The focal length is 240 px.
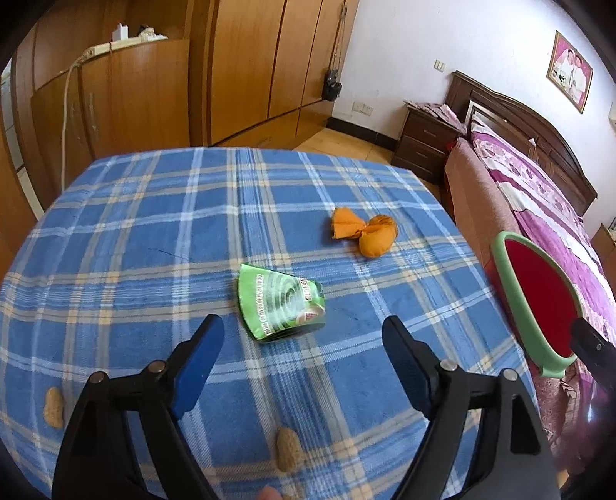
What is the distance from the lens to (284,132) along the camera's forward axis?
1.232 metres

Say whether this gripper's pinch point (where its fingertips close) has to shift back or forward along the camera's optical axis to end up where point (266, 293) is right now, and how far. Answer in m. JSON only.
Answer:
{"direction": "forward", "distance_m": 0.029}

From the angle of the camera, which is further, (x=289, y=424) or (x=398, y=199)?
(x=398, y=199)

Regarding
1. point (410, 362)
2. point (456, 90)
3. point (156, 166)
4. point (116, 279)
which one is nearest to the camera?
point (410, 362)

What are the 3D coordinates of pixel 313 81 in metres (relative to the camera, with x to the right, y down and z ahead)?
(0.052, -1.095, 1.208)

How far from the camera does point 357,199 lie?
0.278m

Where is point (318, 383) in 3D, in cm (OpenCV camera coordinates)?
(0.9, 8.2, 13.5)

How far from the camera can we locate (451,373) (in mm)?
62

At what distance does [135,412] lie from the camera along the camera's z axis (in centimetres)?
9.4

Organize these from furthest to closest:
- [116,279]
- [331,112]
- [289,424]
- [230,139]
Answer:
[331,112] → [230,139] → [116,279] → [289,424]

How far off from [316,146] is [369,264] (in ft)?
5.500

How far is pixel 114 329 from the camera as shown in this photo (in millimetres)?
125

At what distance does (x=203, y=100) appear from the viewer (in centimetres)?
58.9

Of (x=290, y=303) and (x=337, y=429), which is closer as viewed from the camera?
(x=337, y=429)

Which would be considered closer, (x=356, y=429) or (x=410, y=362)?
(x=410, y=362)

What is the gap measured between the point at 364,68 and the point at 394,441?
222.7 cm

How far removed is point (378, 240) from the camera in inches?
7.87

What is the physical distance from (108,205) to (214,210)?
0.139m

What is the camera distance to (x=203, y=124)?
651mm

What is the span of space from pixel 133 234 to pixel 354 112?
2.154 metres

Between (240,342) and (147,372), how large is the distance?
0.274 feet

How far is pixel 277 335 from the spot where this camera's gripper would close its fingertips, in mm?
34

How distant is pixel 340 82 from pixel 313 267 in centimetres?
213.3

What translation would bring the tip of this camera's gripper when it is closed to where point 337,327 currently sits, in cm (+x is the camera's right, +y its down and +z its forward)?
(2.4, 1.8, 3.4)

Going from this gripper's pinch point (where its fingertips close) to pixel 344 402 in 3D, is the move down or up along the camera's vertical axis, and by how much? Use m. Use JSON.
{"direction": "down", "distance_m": 0.059}

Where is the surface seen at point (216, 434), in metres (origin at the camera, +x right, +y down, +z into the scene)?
(-0.051, 0.105, 0.102)

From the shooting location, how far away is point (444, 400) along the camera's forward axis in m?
0.052
